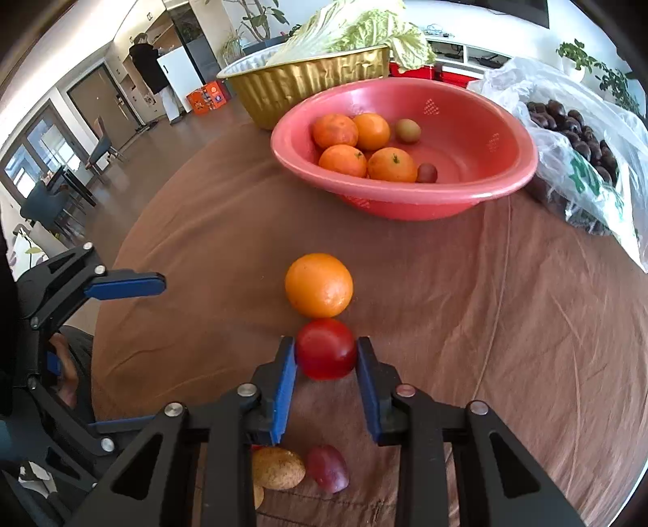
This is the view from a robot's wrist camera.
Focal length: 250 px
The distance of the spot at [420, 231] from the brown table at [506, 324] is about 82 mm.
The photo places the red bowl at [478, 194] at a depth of 91 mm.
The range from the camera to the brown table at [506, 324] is 113 mm.
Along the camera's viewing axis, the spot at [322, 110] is 185 mm out.
